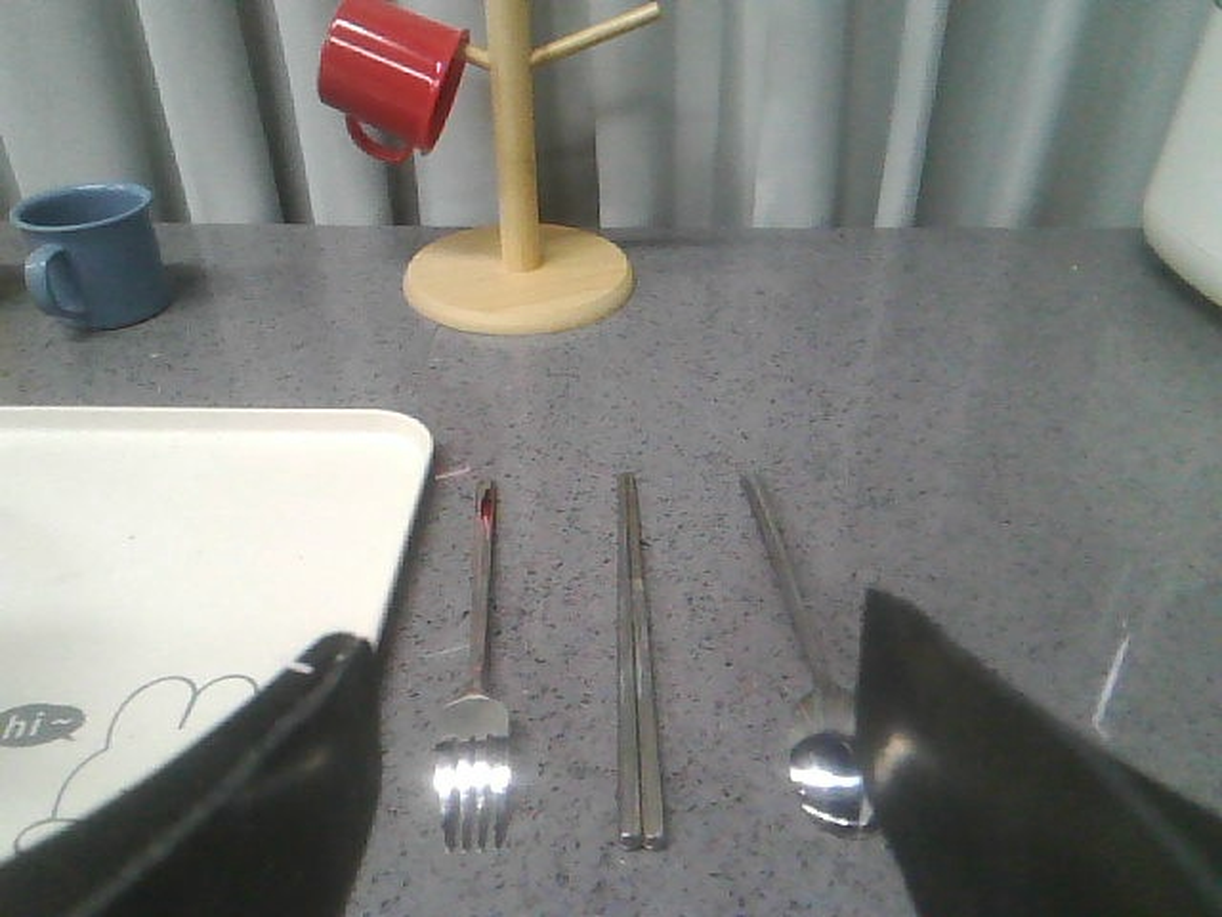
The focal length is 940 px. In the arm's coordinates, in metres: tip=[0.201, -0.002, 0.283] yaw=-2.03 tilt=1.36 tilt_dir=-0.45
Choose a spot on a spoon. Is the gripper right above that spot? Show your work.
Spoon: at (825, 772)
Where the gripper would land: below the image
Gap right in the image ≈ 0.058 m
Gap up in the image ≈ 0.120 m
Image right, in the arm's axes = (cos(yaw), sin(yaw)) = (cos(-2.03), sin(-2.03)) = (-0.443, -0.896)
Image up, in the arm's axes = (-sin(yaw), cos(yaw)) = (0.896, -0.443)
Move = gap right * image right + gap up * image up = 0.058 * (-0.443, -0.896) + 0.120 * (0.896, -0.443) = (0.082, -0.105) m
Goal = tip + move = (0.201, -0.002) + (0.082, -0.105) = (0.283, -0.107) m
Distance to move = sqrt(0.082^2 + (-0.105)^2) = 0.133 m
Lined up (within 0.02 m)? 0.133 >= 0.02, so no
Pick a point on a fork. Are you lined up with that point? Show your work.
Fork: at (472, 774)
Where the gripper would land: below the image
Gap right in the image ≈ -0.057 m
Gap up in the image ≈ 0.118 m
Image right, in the arm's axes = (cos(yaw), sin(yaw)) = (cos(-2.03), sin(-2.03)) = (-0.443, -0.896)
Image up, in the arm's axes = (-sin(yaw), cos(yaw)) = (0.896, -0.443)
Move = gap right * image right + gap up * image up = -0.057 * (-0.443, -0.896) + 0.118 * (0.896, -0.443) = (0.131, -0.001) m
Goal = tip + move = (0.201, -0.002) + (0.131, -0.001) = (0.332, -0.003) m
Distance to move = sqrt(0.131^2 + (-0.001)^2) = 0.131 m
Lined up (within 0.02 m)? 0.131 >= 0.02, so no
